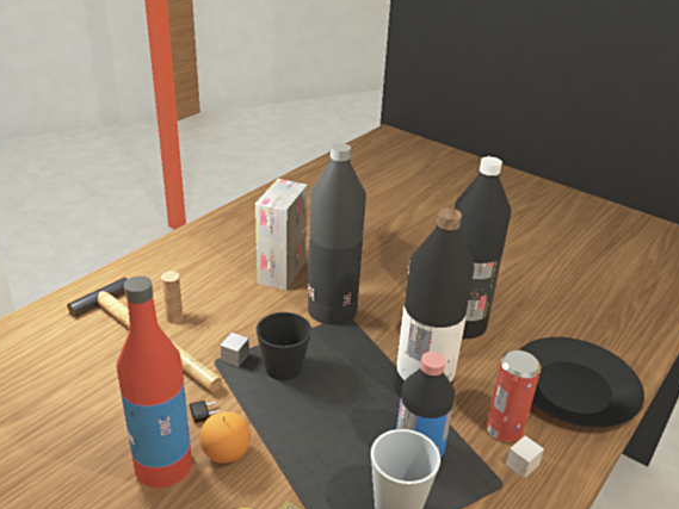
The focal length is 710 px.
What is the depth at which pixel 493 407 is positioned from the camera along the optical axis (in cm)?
99.4

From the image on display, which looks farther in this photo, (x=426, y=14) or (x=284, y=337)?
(x=426, y=14)

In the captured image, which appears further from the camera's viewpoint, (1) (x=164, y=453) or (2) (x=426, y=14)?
(2) (x=426, y=14)

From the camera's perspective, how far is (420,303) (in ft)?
3.152

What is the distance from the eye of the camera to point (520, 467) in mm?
955

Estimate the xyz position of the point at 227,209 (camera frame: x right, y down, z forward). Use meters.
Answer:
(-0.241, -0.097, 1.524)

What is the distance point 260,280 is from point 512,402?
0.528m

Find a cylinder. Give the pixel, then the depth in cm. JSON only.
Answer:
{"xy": [172, 297], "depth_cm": 116.7}

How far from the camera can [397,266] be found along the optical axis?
1372 mm

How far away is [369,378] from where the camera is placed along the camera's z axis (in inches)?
43.49

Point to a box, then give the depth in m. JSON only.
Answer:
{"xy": [281, 234], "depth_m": 1.226}

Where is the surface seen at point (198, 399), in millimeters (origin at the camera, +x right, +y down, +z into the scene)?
(-210, 217, 1052)

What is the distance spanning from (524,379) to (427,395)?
0.143m

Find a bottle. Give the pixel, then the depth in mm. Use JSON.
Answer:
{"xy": [153, 393], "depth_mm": 827}

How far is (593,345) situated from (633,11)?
0.718 m

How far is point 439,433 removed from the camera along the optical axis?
0.921 m

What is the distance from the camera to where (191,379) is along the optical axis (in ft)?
3.567

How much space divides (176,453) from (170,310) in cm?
33.4

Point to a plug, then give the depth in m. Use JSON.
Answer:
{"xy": [201, 410], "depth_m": 1.016}

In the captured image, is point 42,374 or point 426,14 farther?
point 426,14

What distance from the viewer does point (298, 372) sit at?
1.097 metres
